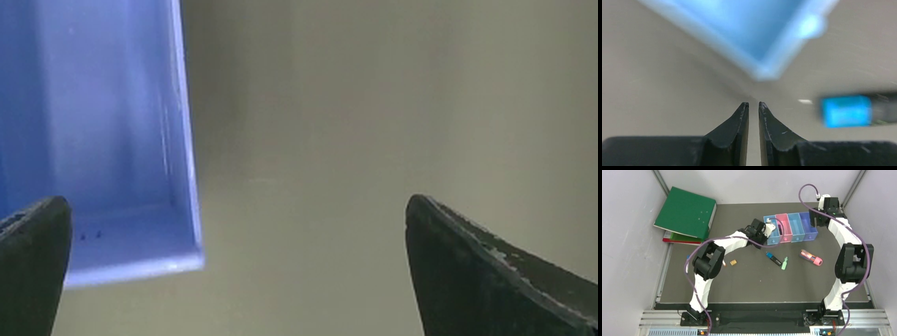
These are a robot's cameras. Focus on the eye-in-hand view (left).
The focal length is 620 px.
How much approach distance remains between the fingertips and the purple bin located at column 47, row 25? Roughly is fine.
5 in.
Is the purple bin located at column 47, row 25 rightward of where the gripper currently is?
Nope.
